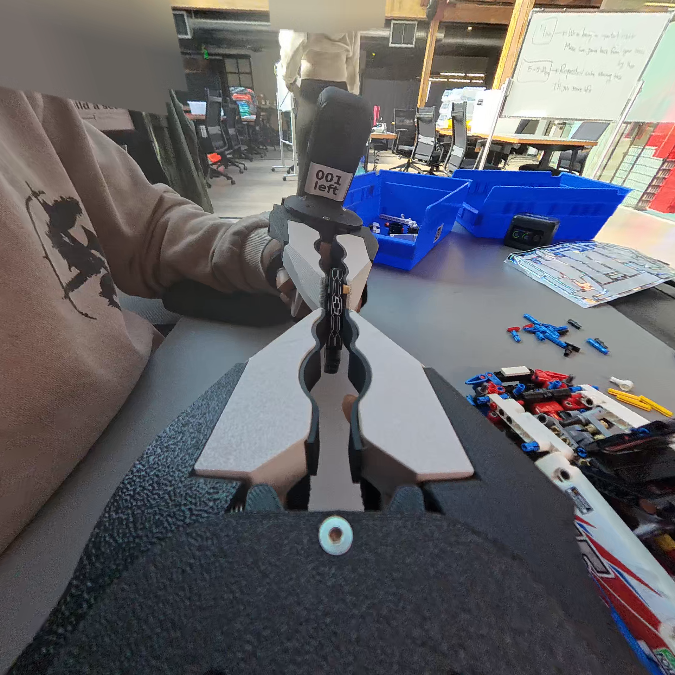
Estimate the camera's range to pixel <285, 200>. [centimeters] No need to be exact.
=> 25 cm.
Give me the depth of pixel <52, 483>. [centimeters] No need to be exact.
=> 18 cm.
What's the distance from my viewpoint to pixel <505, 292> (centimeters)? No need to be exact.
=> 42 cm.
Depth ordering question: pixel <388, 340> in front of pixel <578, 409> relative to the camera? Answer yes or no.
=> Yes.
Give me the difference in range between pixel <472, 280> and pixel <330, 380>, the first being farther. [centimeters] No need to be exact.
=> 18 cm.
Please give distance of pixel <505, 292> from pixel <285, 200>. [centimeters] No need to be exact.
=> 35 cm.
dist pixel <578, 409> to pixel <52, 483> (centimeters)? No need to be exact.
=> 37 cm.
